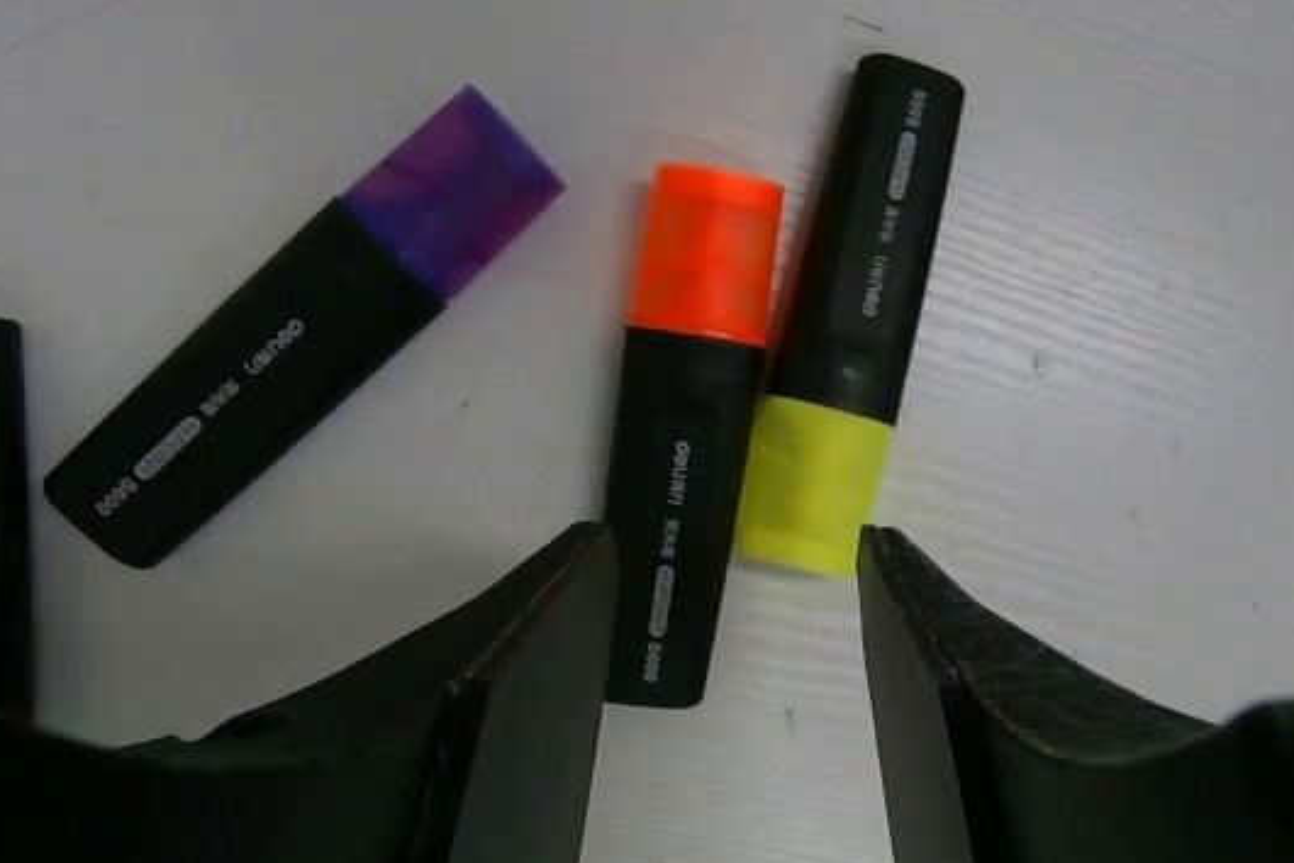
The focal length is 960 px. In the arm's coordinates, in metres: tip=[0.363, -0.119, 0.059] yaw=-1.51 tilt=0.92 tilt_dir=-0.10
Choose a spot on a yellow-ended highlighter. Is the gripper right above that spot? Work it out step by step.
Yellow-ended highlighter: at (849, 330)
Spot straight below the gripper: (706, 527)
Offset right in the picture ≈ 0.028 m
Offset up in the picture ≈ 0.038 m
Picture right, in the arm's axes = (cos(yaw), sin(yaw)) = (cos(-1.51), sin(-1.51)) = (0.061, -0.998)
Picture up, in the arm's axes = (-sin(yaw), cos(yaw)) = (0.998, 0.061)
Move = offset right × picture right + offset up × picture up = 0.028 × (0.061, -0.998) + 0.038 × (0.998, 0.061) = (0.040, -0.026) m
Target = tip + move = (0.363, -0.119) + (0.040, -0.026) = (0.403, -0.145) m
Distance to move = √(0.040² + (-0.026)²) = 0.048 m
Lined up (within 0.02 m)? 0.048 ≥ 0.02, so no
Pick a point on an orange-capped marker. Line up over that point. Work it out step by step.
Orange-capped marker: at (693, 371)
Spot straight below the gripper: (706, 527)
Offset right in the picture ≈ -0.002 m
Offset up in the picture ≈ 0.030 m
Picture right, in the arm's axes = (cos(yaw), sin(yaw)) = (cos(-1.51), sin(-1.51)) = (0.061, -0.998)
Picture up, in the arm's axes = (-sin(yaw), cos(yaw)) = (0.998, 0.061)
Move = offset right × picture right + offset up × picture up = -0.002 × (0.061, -0.998) + 0.030 × (0.998, 0.061) = (0.030, 0.004) m
Target = tip + move = (0.363, -0.119) + (0.030, 0.004) = (0.393, -0.115) m
Distance to move = √(0.030² + 0.004²) = 0.030 m
Lined up before moving (within 0.02 m)? 0.030 ≥ 0.02, so no
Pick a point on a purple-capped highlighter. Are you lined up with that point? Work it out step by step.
Purple-capped highlighter: at (366, 274)
Spot straight below the gripper: (706, 527)
Offset right in the picture ≈ -0.061 m
Offset up in the picture ≈ 0.047 m
Picture right, in the arm's axes = (cos(yaw), sin(yaw)) = (cos(-1.51), sin(-1.51)) = (0.061, -0.998)
Picture up, in the arm's axes = (-sin(yaw), cos(yaw)) = (0.998, 0.061)
Move = offset right × picture right + offset up × picture up = -0.061 × (0.061, -0.998) + 0.047 × (0.998, 0.061) = (0.043, 0.064) m
Target = tip + move = (0.363, -0.119) + (0.043, 0.064) = (0.406, -0.055) m
Distance to move = √(0.043² + 0.064²) = 0.077 m
Lined up (within 0.02 m)? 0.077 ≥ 0.02, so no
